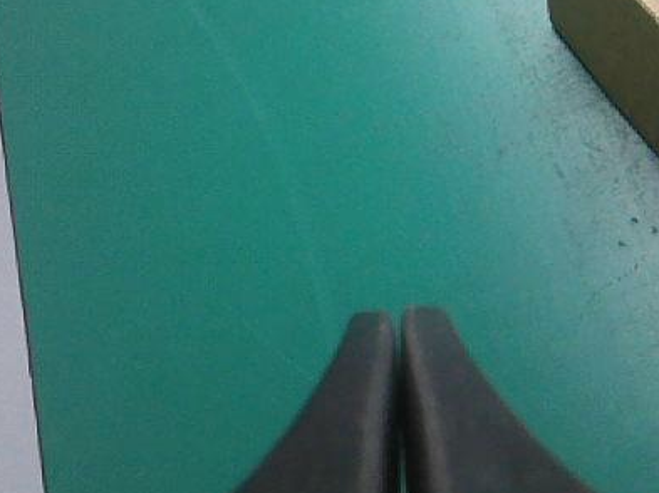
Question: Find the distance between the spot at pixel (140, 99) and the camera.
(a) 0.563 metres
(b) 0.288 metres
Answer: (a)

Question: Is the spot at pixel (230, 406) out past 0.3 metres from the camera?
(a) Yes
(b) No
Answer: (a)

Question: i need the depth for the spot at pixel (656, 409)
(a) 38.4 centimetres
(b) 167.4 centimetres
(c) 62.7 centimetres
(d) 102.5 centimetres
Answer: (a)

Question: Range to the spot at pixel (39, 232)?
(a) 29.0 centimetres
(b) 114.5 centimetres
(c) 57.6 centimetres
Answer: (c)

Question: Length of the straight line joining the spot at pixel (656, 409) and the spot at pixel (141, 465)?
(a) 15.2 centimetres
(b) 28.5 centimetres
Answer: (b)

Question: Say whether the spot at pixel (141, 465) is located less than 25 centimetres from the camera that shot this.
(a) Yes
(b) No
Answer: (b)

